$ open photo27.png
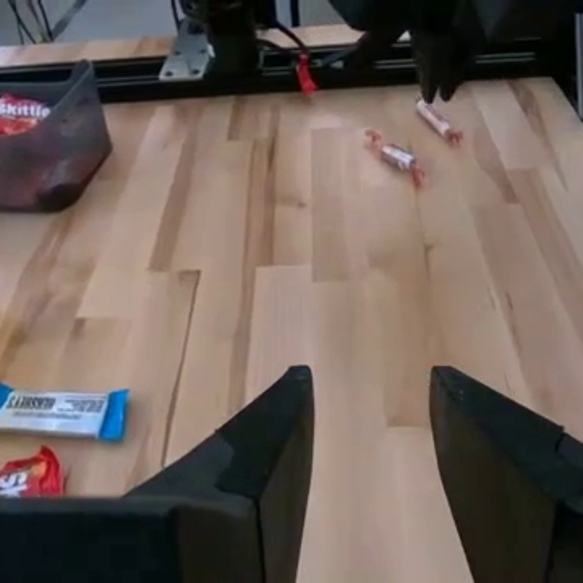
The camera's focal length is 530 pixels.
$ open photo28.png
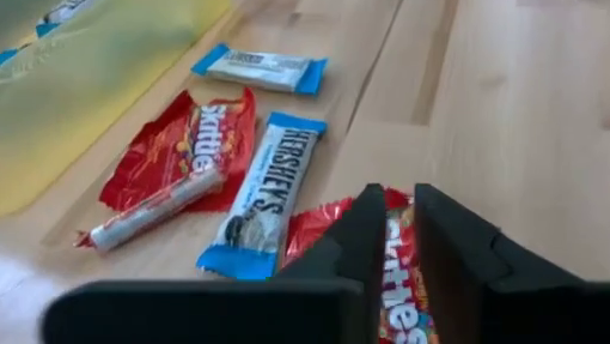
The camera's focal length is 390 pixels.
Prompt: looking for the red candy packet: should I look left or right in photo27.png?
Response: Left.

